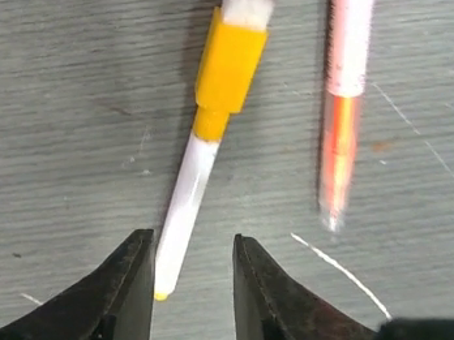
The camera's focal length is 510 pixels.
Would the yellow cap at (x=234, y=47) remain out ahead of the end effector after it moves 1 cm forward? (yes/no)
yes
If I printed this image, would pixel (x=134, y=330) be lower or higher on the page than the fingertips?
lower
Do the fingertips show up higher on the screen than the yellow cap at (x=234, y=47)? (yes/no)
no
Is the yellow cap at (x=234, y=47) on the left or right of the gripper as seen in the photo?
right
